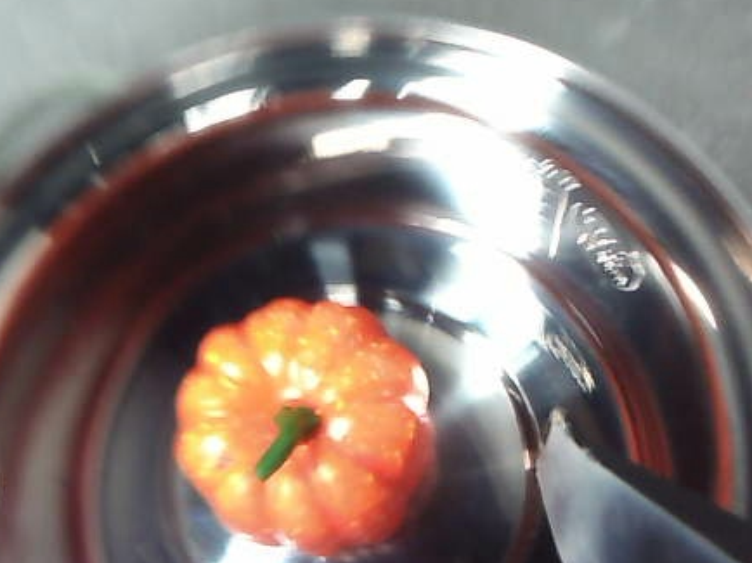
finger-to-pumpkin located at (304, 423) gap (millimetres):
82
